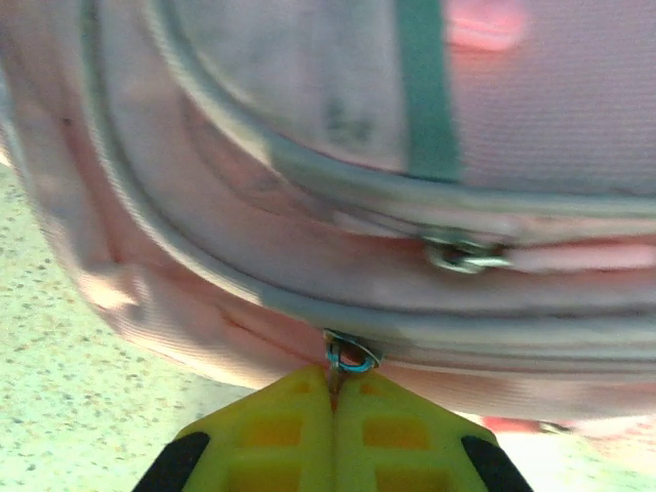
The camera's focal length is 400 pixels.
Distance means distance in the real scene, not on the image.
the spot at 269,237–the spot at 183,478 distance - 5.1 centimetres
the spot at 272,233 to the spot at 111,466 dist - 20.1 centimetres
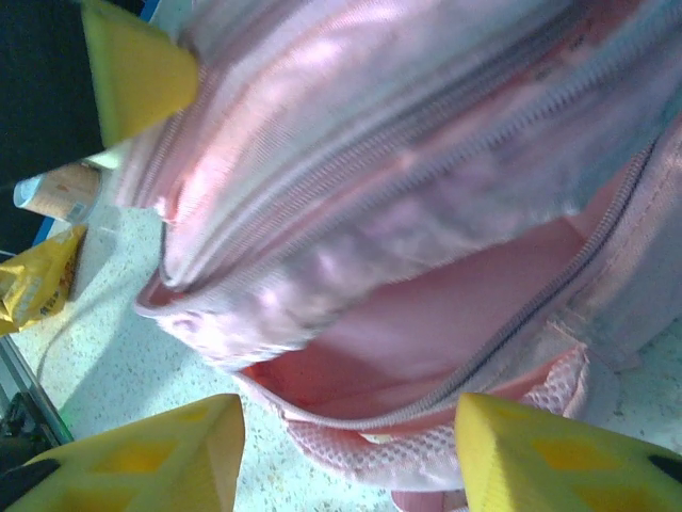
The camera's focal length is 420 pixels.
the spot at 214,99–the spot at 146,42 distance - 2.6 centimetres
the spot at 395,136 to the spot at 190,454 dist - 8.3 centimetres
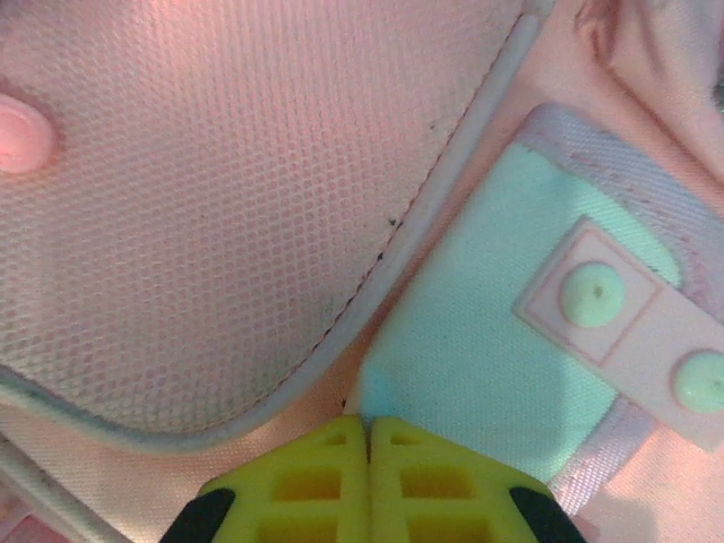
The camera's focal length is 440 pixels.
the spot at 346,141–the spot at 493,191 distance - 3.2 centimetres
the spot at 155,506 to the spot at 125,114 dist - 8.5 centimetres
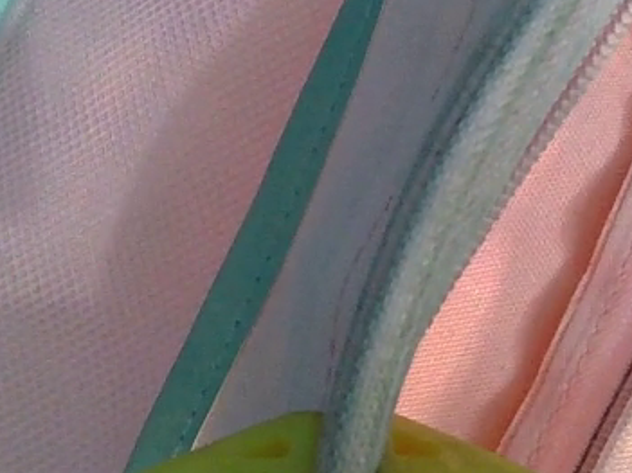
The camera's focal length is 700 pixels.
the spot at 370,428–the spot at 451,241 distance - 2.2 centimetres
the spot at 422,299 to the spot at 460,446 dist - 1.8 centimetres
